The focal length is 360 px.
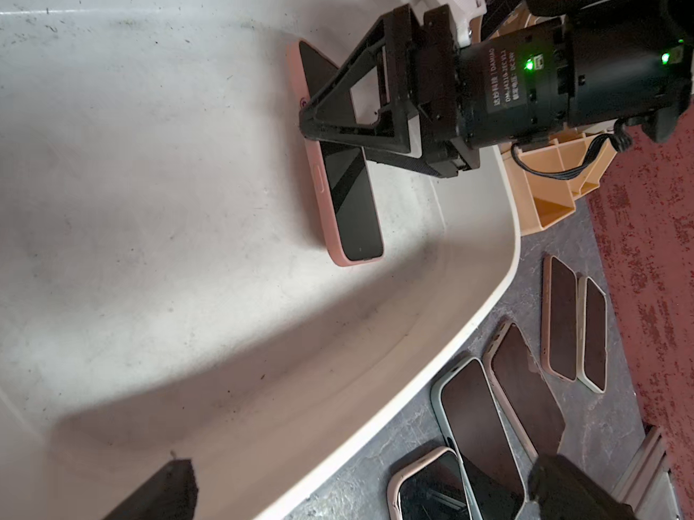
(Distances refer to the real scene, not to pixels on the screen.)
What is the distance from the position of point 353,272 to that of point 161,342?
0.460 ft

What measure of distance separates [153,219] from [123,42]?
10.2 centimetres

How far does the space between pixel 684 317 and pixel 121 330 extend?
30.33 inches

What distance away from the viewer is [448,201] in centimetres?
33.1

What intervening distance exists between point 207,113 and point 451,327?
21.0 cm

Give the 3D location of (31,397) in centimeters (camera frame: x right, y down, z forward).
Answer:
(-14.3, 5.9, 16.8)

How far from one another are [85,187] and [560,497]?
0.787ft

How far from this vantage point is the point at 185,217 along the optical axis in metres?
0.223

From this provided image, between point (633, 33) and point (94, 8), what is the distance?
0.945 ft

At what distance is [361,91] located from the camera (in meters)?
0.226

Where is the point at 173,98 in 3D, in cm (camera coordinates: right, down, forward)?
(-10.8, -9.4, 23.3)

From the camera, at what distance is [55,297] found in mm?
182

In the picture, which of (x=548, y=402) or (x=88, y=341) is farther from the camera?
(x=548, y=402)

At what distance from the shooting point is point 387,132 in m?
0.213

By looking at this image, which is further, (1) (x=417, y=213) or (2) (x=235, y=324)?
(1) (x=417, y=213)

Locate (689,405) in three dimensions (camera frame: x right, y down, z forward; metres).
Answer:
(0.579, 0.230, 0.561)

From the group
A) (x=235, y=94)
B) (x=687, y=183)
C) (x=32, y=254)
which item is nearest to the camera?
(x=32, y=254)

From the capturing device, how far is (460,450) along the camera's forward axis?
302 mm

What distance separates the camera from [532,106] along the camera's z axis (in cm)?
19.4

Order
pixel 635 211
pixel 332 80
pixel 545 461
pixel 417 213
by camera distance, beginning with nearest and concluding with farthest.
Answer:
pixel 545 461
pixel 332 80
pixel 417 213
pixel 635 211

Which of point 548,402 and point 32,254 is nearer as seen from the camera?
point 32,254

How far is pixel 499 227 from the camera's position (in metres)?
0.298

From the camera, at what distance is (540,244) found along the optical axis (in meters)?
0.473
